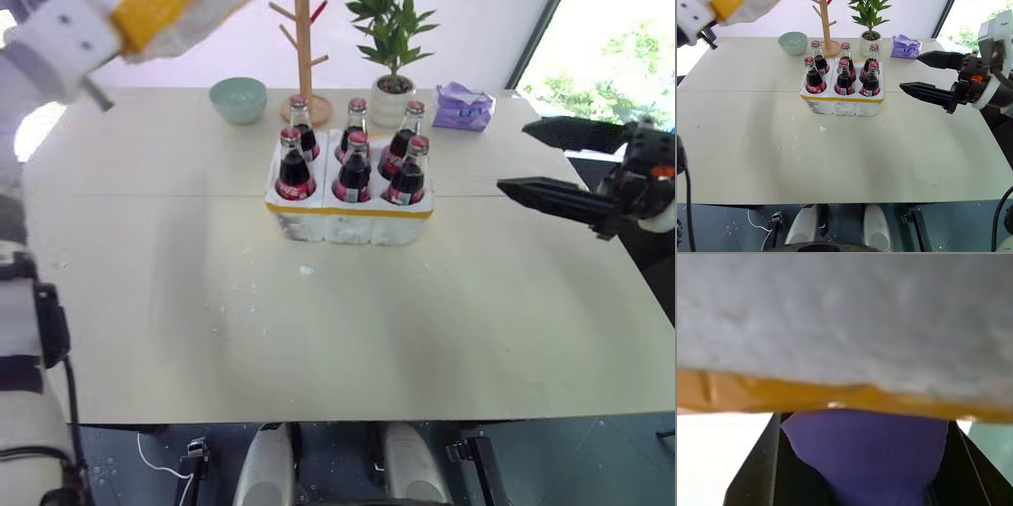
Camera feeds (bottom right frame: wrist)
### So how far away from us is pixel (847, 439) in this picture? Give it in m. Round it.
0.06

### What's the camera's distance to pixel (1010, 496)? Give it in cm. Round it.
7

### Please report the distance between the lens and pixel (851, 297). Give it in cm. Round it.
5

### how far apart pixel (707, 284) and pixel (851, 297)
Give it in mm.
17

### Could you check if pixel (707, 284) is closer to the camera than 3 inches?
Yes

